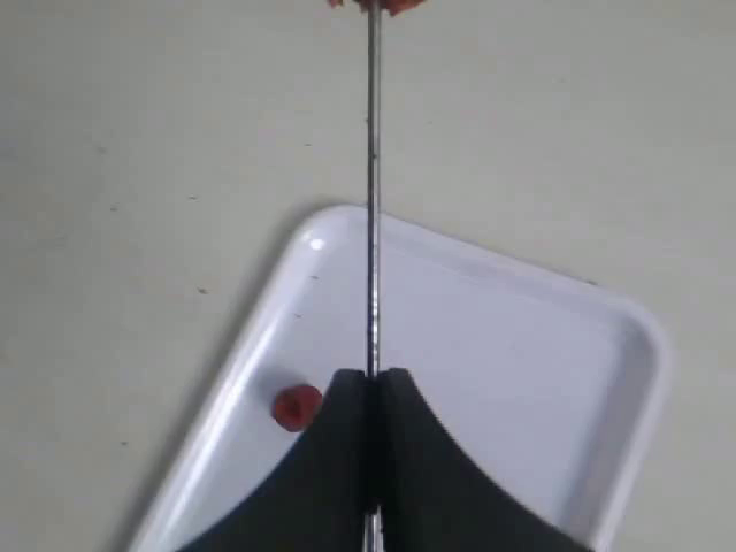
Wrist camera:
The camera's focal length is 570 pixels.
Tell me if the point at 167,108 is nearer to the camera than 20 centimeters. no
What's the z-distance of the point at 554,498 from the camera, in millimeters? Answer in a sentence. Along the camera's viewing axis, the point at 554,498 is 248 millimeters out.
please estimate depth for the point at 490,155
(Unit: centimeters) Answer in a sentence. Looking through the camera, the point at 490,155 is about 30.1 centimeters away.
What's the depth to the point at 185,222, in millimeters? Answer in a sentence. From the viewpoint of this photo, the point at 185,222 is 331 millimeters away.
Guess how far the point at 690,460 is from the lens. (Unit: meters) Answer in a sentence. The estimated depth of the point at 690,460 from the camera is 0.242 meters.
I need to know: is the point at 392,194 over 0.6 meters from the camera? no
